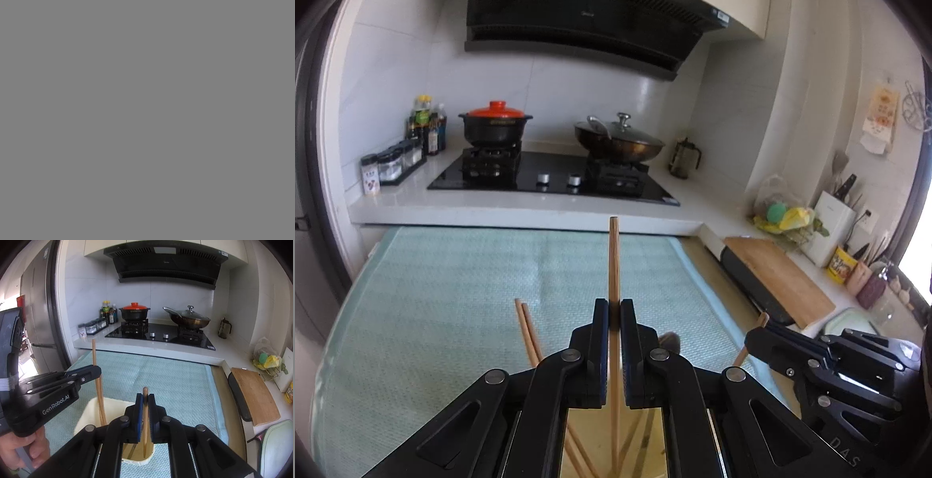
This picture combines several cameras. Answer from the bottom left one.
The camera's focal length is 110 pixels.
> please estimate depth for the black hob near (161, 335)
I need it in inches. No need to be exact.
30 inches.
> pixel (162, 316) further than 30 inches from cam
Yes
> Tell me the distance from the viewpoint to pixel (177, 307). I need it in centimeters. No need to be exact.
Approximately 94 centimeters.
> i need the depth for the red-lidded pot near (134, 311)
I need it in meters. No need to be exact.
I'd say 0.74 meters.
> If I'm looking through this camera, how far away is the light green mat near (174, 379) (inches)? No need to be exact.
19 inches from the camera.
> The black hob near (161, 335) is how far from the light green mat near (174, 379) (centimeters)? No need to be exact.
I'd say 38 centimeters.
